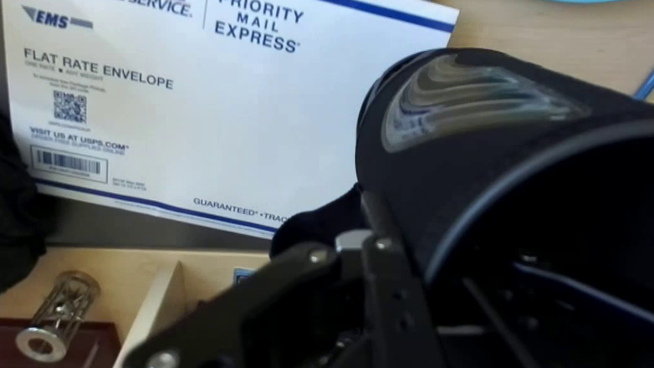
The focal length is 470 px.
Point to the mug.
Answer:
(465, 107)

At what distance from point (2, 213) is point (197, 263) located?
0.577ft

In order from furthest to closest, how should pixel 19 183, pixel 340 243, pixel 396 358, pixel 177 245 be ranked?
1. pixel 177 245
2. pixel 19 183
3. pixel 340 243
4. pixel 396 358

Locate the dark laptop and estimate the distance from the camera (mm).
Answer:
[114,225], 441 mm

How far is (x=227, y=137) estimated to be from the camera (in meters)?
0.378

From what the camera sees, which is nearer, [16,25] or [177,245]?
[16,25]

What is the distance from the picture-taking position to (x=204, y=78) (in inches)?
13.81

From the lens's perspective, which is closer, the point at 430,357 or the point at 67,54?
the point at 430,357

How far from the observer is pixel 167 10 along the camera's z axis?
1.062ft

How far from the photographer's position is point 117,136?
14.76 inches

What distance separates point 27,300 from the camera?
0.497 m

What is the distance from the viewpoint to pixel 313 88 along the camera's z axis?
0.355 m

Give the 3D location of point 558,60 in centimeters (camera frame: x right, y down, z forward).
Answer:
(17.8, -9.6, 37.0)

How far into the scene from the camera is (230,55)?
341 millimetres

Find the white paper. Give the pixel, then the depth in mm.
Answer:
[209, 119], 369 mm

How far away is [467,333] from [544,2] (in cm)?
32.3

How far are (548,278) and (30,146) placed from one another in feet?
1.310

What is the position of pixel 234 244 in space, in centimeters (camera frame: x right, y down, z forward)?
(-9.2, 5.9, 45.8)

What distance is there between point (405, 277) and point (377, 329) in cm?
2.0

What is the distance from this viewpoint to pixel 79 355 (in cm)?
50.7
